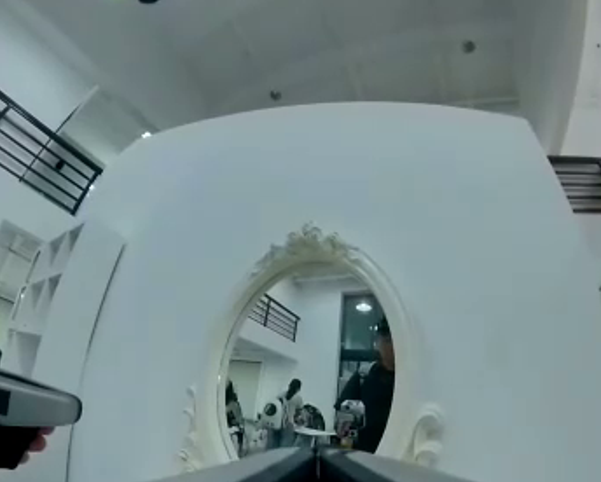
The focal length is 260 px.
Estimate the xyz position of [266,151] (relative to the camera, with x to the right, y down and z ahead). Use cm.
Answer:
(-14.7, -39.2, 117.1)

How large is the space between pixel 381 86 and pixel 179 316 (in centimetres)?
490.1

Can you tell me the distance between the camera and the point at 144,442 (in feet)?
2.00

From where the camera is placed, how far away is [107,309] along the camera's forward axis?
1.15 meters

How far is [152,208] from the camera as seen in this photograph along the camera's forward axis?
146.1 cm

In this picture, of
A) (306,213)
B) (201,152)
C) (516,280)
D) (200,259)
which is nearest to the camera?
(516,280)

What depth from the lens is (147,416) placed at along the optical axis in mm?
659

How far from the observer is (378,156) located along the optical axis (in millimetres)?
836

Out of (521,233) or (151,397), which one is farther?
(151,397)

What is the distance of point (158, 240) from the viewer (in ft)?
3.97

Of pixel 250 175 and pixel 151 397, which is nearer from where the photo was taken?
pixel 151 397

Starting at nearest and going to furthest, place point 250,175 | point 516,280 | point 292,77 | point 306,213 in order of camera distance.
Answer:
point 516,280 → point 306,213 → point 250,175 → point 292,77

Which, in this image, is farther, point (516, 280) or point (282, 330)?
point (282, 330)

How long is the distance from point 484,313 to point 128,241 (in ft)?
5.47

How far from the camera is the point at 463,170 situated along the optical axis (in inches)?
26.47

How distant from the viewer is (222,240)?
3.071 feet

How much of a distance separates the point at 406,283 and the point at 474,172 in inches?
15.52

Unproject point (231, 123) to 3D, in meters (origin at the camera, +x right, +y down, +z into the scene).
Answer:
(-0.416, -0.727, 1.614)

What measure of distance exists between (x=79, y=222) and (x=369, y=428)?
5.657 feet

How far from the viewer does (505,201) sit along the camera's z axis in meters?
0.57

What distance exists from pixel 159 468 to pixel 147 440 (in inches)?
4.31

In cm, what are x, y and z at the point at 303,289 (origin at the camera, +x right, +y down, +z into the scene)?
(0.6, 12.4, 68.1)

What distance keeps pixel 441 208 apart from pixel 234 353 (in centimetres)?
66.8
